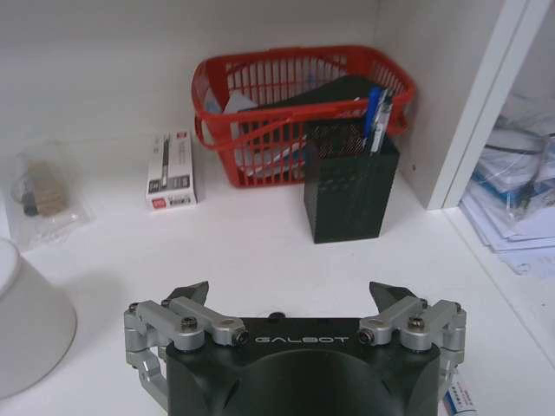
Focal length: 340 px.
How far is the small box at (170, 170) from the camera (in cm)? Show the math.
Real span: about 5.6 cm
Endpoints: (148, 173), (192, 168)
Span in pixels = sqrt((192 - 148)^2 + (173 - 168)^2) = 44 px
Depth = focal length * real span / span in pixels = 340 * 5.6 / 44 = 43.3 cm
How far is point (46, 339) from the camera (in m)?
0.27
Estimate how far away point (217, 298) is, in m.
0.32
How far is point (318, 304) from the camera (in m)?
0.31
